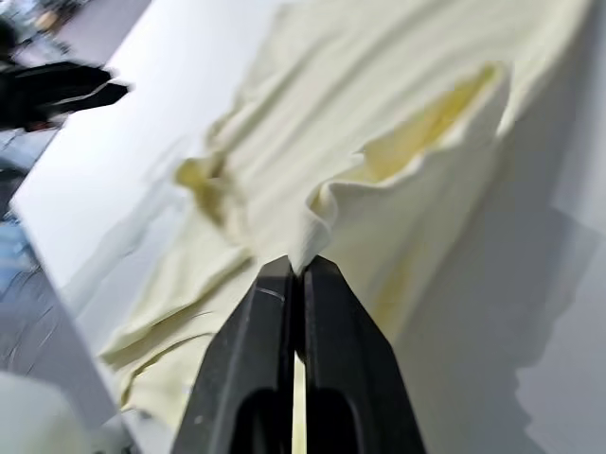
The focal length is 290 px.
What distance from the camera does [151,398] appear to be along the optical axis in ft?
0.755

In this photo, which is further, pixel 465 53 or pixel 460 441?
pixel 465 53

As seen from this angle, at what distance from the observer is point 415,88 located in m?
0.224

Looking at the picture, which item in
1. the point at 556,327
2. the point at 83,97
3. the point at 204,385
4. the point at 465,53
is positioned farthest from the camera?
the point at 83,97

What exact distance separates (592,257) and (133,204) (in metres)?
0.446

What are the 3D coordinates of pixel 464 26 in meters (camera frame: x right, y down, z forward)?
(0.127, -0.170, 0.224)

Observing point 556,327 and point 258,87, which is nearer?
point 556,327

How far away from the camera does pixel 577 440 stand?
0.111 meters

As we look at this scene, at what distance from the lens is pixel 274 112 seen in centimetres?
30.6

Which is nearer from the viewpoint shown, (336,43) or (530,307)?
(530,307)

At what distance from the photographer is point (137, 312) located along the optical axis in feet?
0.932

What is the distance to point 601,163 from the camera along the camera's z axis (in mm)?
144

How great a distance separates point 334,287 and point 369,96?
22.6 centimetres

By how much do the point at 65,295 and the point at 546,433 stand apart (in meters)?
0.496

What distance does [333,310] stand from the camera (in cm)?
6.7

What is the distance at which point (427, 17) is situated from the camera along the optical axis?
0.813ft

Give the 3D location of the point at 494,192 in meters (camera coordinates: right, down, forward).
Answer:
(0.107, -0.028, 0.161)

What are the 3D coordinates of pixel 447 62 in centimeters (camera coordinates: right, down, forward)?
(11.0, -13.7, 21.8)

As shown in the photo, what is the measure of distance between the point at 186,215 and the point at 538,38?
1.076ft

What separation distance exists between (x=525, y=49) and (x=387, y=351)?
237 millimetres

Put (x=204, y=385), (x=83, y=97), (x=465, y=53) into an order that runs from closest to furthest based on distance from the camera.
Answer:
(x=204, y=385)
(x=465, y=53)
(x=83, y=97)

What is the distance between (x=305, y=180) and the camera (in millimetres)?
245

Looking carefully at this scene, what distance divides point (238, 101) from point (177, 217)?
0.522 feet
